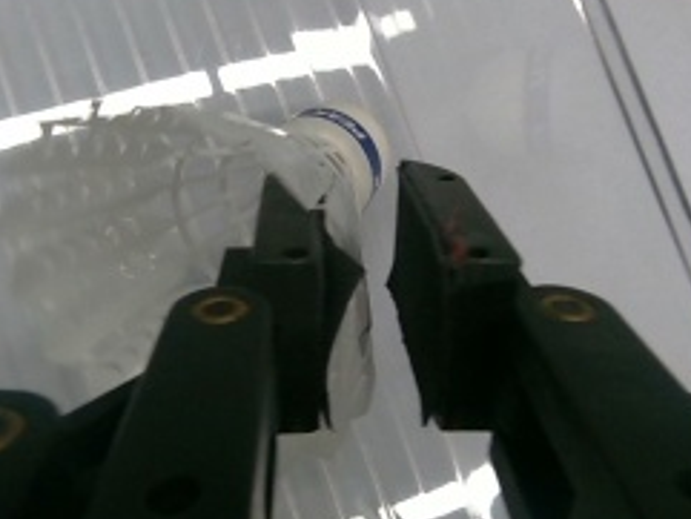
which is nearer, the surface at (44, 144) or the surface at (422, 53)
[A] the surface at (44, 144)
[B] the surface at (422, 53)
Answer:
[A] the surface at (44, 144)
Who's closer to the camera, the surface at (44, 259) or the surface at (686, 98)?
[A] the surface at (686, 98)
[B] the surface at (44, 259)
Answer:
[B] the surface at (44, 259)
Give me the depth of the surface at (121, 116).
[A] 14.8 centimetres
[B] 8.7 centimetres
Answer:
[A] 14.8 centimetres
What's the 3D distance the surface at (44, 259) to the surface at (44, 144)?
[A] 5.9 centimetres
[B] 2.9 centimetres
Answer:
[B] 2.9 centimetres
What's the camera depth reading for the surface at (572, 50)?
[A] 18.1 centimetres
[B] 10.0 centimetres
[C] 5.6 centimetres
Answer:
[A] 18.1 centimetres
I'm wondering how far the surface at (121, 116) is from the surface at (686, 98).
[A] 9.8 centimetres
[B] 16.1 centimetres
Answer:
[B] 16.1 centimetres
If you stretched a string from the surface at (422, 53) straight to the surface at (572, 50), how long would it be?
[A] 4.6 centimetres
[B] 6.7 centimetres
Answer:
[A] 4.6 centimetres
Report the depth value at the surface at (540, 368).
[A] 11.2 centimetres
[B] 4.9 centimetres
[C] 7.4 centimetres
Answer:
[C] 7.4 centimetres
